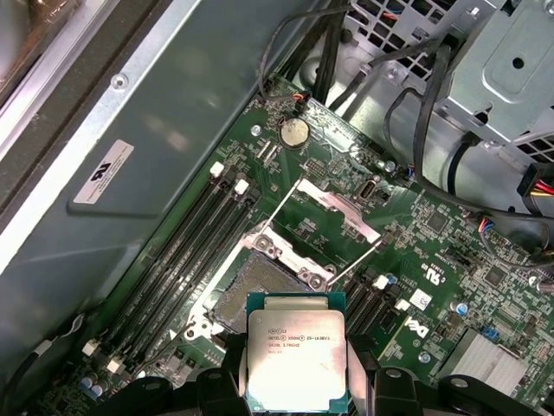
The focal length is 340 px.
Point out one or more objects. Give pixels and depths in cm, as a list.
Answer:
- grey case wall [131,131]: 13.4 cm
- small square cpu [296,360]: 14.2 cm
- cpu cover [332,203]: 24.9 cm

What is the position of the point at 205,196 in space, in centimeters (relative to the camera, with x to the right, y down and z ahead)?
(-5.1, -1.1, 24.4)

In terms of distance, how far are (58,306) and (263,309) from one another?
0.125 m

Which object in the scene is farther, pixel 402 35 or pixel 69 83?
pixel 402 35

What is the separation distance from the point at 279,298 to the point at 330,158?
0.130m

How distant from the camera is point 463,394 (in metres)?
0.093

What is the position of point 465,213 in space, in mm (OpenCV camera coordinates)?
(138, 1, 250)

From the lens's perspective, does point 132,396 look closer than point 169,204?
Yes

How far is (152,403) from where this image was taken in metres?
0.091

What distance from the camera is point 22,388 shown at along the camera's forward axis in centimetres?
20.9

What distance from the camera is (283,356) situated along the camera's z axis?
14.2cm

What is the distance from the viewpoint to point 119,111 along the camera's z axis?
10.0 cm

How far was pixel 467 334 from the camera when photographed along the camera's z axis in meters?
0.245

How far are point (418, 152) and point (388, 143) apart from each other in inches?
2.20

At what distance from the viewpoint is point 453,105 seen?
0.566 ft

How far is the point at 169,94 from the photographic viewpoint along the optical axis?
141mm

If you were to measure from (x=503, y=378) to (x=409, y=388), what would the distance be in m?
0.201

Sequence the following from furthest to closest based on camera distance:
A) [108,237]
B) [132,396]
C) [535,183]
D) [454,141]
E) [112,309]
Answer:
[454,141] > [112,309] > [535,183] > [108,237] > [132,396]
